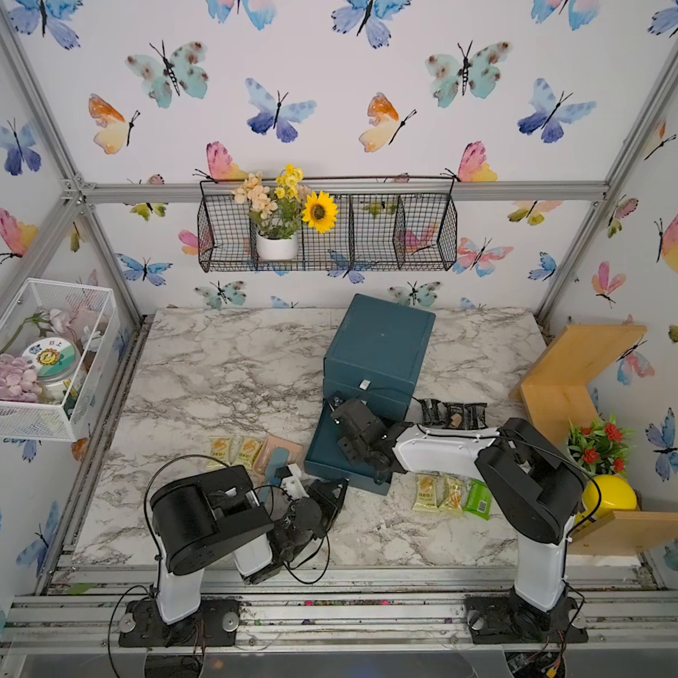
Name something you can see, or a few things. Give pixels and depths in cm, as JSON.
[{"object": "teal handled brush", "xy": [278, 459], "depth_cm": 94.4}, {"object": "pink wooden brush tray", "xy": [263, 463], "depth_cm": 94.3}, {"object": "dark teal drawer cabinet", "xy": [379, 351], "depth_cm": 85.8}, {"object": "white pot yellow flowers", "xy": [279, 209], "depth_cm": 87.6}, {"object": "red flower green plant", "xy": [602, 447], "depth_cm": 76.2}, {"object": "yellow toy on shelf", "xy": [615, 490], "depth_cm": 72.2}]
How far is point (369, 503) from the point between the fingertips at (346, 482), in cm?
6.7
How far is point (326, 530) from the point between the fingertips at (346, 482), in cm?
10.7
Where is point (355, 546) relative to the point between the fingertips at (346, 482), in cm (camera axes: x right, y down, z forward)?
1.6, 11.3, -4.6
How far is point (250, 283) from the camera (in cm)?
118.8
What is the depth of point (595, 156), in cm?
91.5
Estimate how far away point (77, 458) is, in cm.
99.0
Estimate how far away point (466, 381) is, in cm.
108.5
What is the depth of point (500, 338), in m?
1.179
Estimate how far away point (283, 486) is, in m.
0.840
